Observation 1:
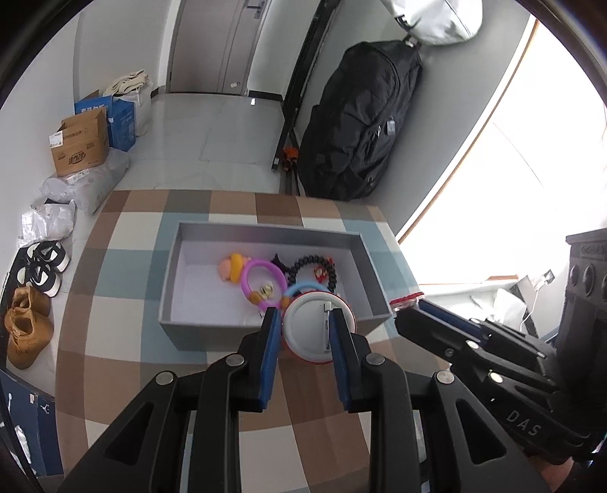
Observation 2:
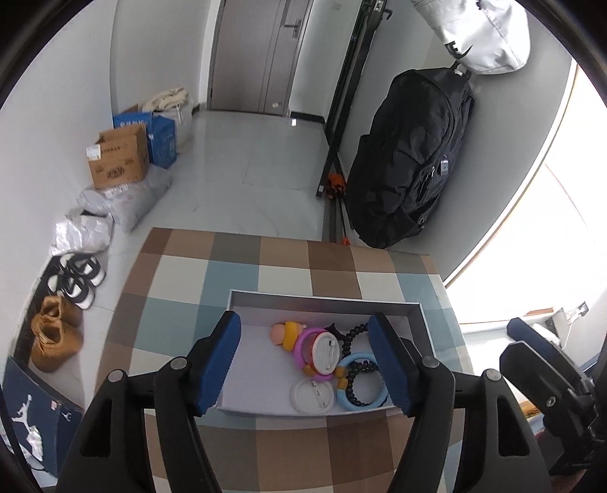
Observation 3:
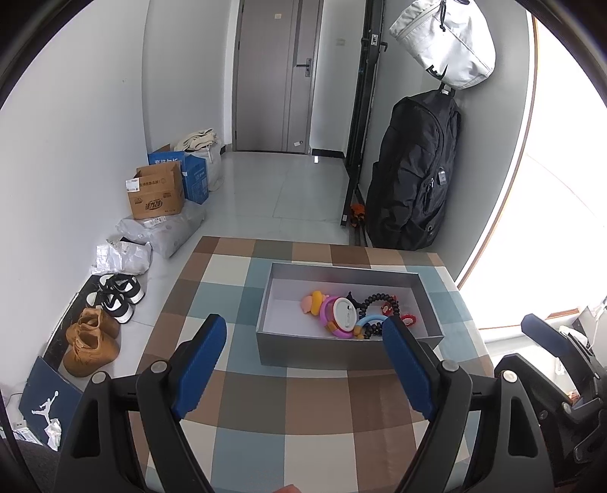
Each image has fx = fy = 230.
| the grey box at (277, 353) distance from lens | 8.1 inches |
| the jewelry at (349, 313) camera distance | 10.5 inches |
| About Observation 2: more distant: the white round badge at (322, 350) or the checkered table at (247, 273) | the checkered table |
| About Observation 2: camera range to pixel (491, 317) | 25.9 inches |
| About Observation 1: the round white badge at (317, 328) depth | 4.8 inches |
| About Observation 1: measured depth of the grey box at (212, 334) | 5.9 inches |
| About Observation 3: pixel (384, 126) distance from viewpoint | 38.1 inches |
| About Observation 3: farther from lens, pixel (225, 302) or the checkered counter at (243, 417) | pixel (225, 302) |
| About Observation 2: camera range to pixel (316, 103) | 77.9 inches |
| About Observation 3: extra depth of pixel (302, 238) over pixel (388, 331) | 41.3 inches |
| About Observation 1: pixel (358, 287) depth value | 9.3 inches |
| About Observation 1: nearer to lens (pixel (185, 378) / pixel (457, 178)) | pixel (185, 378) |
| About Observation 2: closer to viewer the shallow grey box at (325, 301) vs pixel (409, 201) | the shallow grey box at (325, 301) |
